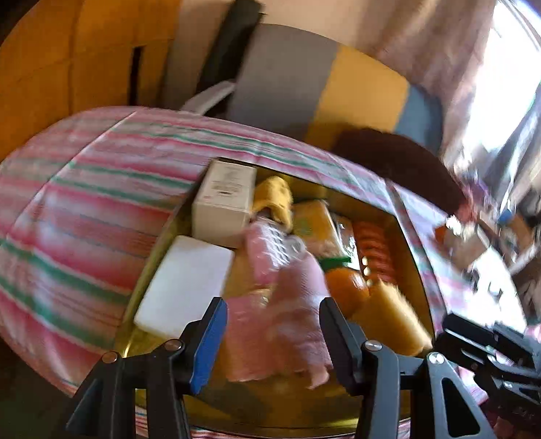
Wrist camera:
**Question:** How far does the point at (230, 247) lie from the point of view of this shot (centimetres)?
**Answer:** The depth at the point at (230, 247) is 22.2 cm.

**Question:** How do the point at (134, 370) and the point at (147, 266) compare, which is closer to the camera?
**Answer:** Of the point at (134, 370) and the point at (147, 266), the one in front from the camera's view is the point at (134, 370).

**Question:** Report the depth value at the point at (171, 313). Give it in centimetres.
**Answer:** Looking through the camera, the point at (171, 313) is about 14.6 cm away.

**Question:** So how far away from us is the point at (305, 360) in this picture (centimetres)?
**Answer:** The point at (305, 360) sits 11.5 cm from the camera.

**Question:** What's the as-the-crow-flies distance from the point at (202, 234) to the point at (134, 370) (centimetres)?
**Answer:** The vector from the point at (202, 234) to the point at (134, 370) has a length of 16.0 cm.

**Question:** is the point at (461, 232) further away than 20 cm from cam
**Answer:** yes

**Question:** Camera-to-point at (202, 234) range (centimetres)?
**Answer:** From the lens, the point at (202, 234) is about 21.2 cm away.

